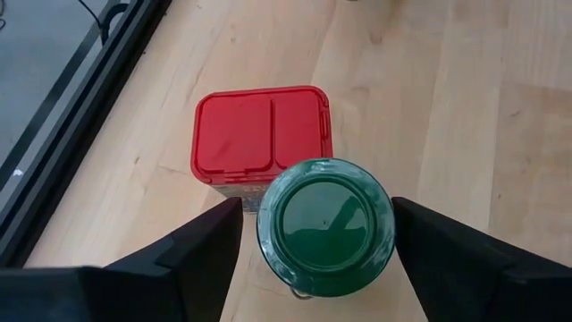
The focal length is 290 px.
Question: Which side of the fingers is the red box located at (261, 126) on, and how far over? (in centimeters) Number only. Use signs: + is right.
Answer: -2.3

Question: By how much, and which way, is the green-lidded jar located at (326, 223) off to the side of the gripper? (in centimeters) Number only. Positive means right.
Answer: 0.2

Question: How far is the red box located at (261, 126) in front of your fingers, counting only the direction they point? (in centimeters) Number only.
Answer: 3.4

